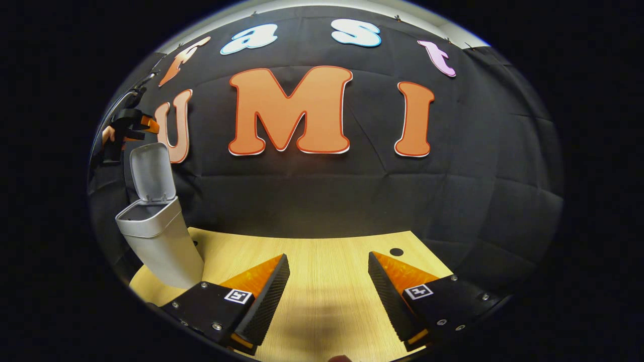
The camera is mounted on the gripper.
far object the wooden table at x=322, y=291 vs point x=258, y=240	point x=258, y=240
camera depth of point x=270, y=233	60.0 cm
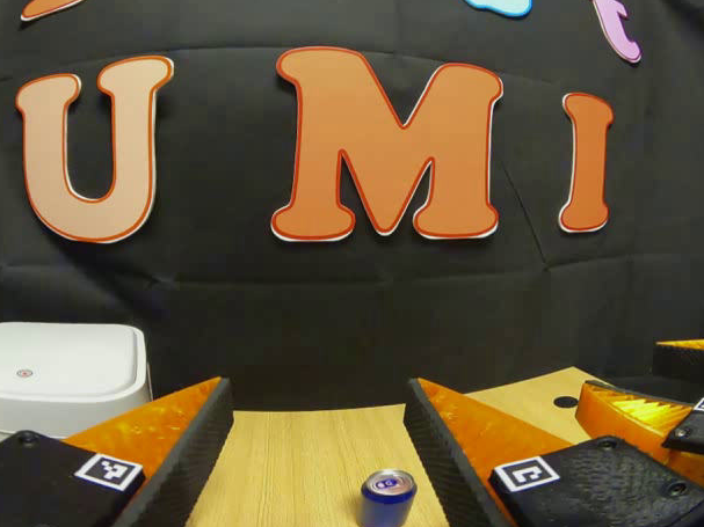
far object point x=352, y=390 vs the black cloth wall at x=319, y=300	point x=352, y=390
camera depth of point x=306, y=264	56.2 cm
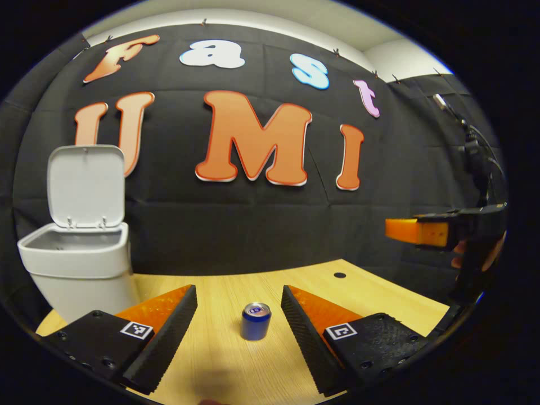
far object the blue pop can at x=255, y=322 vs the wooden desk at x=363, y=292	the wooden desk
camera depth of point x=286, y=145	56.6 cm
